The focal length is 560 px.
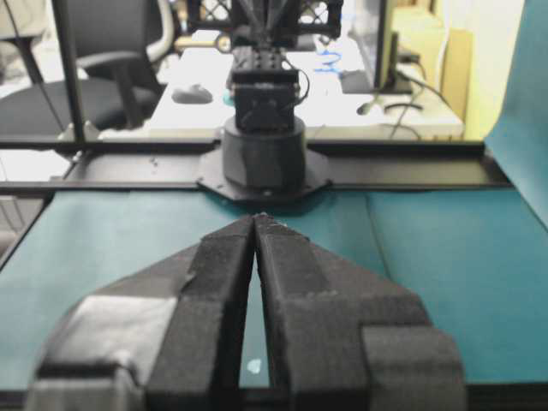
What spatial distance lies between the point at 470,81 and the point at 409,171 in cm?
110.8

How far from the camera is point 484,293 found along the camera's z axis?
539 millimetres

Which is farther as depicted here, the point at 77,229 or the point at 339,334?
the point at 77,229

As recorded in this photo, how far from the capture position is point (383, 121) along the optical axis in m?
1.04

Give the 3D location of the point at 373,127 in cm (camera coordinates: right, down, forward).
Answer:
(18.9, -16.0, 102.4)

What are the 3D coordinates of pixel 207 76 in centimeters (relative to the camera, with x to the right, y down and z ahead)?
(-14.8, -32.2, 130.6)

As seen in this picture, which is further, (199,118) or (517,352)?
(199,118)

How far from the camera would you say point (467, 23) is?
5.677 ft

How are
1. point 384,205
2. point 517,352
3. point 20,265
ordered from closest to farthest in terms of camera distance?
point 517,352, point 20,265, point 384,205

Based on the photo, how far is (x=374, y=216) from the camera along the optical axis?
668mm

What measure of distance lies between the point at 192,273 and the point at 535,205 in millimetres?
653

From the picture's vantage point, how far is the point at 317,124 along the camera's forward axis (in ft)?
3.39

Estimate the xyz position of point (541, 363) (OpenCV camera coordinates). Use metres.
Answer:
(0.223, 0.123, 0.457)

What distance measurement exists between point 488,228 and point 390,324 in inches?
23.92

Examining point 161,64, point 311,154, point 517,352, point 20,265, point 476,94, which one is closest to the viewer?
point 517,352

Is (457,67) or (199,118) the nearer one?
(199,118)

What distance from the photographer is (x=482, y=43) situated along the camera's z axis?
1.64 meters

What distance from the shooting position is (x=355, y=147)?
0.83 m

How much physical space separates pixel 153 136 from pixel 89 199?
0.32 m

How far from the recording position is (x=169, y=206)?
693 millimetres

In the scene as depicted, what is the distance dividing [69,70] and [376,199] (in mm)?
455

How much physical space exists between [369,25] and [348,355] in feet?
3.53

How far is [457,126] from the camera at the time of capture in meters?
1.03
